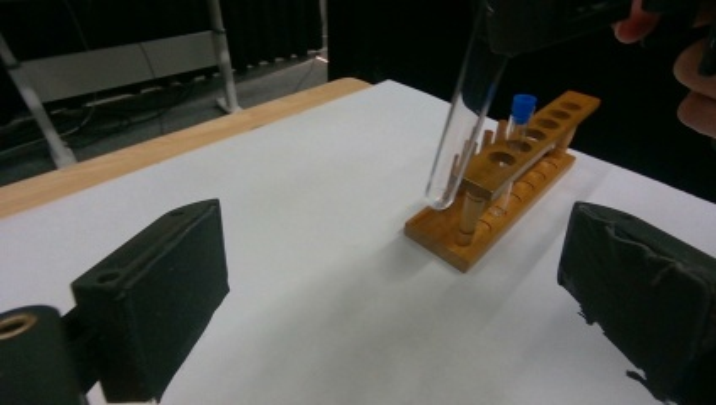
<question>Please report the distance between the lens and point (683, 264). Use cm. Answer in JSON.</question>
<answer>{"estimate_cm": 6.2}</answer>
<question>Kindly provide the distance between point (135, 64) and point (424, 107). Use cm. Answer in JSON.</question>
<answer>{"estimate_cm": 150.9}</answer>
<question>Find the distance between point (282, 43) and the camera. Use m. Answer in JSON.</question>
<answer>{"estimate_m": 2.424}</answer>
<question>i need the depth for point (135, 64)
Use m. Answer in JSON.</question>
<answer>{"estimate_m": 1.550}</answer>
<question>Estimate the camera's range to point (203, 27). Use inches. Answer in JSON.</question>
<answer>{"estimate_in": 76.0}</answer>
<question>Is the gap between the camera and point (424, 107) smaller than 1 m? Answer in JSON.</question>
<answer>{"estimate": true}</answer>
